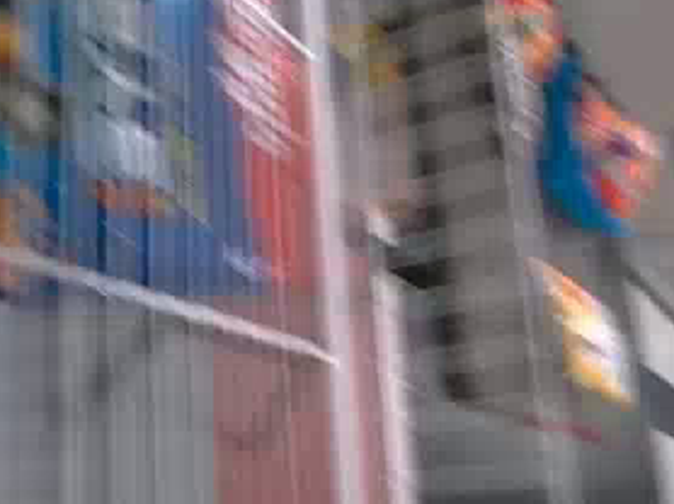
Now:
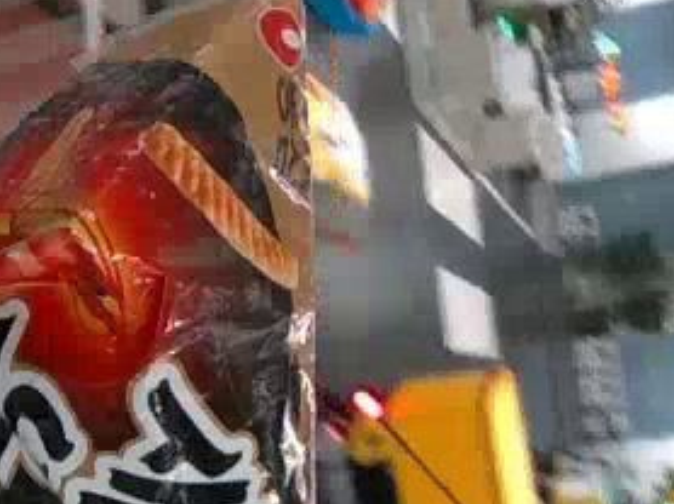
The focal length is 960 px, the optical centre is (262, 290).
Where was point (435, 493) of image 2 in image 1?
out of view
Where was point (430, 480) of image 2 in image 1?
out of view
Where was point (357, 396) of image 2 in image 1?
out of view
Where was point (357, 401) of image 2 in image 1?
out of view
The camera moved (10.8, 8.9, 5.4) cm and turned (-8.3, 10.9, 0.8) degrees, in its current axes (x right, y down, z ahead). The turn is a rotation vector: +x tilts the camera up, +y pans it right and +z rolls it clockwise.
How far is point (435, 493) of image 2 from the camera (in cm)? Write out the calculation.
In image 1: out of view, so can't triangulate
Estimated depth ≈ 314.6 cm
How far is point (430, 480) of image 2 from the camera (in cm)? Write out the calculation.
In image 1: out of view, so can't triangulate
Estimated depth ≈ 315.3 cm
